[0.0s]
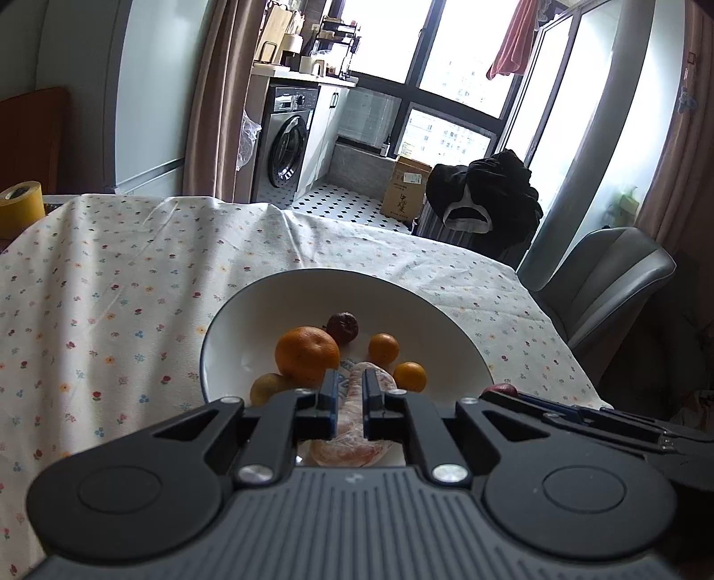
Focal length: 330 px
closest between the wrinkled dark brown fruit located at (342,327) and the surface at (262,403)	The surface at (262,403).
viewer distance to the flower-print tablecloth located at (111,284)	25.4 cm.
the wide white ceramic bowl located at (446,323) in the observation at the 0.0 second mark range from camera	28.3 cm.
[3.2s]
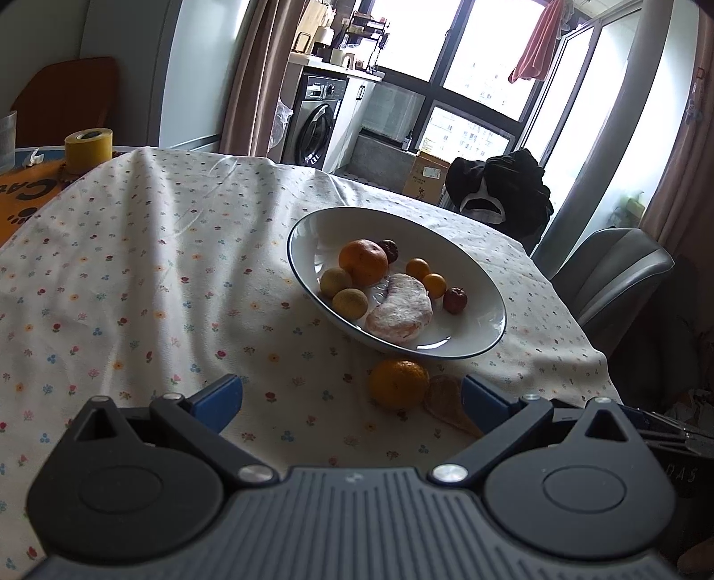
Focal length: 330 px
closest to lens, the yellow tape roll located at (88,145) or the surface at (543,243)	The yellow tape roll located at (88,145).
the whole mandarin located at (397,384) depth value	20.1 cm.
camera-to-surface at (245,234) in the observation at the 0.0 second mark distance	38.1 cm.
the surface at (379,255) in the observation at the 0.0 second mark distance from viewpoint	42.7 cm.
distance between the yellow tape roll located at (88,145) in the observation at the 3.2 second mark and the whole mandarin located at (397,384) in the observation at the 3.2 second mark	49.4 cm.
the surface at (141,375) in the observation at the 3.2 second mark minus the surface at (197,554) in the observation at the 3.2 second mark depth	13.8 cm.
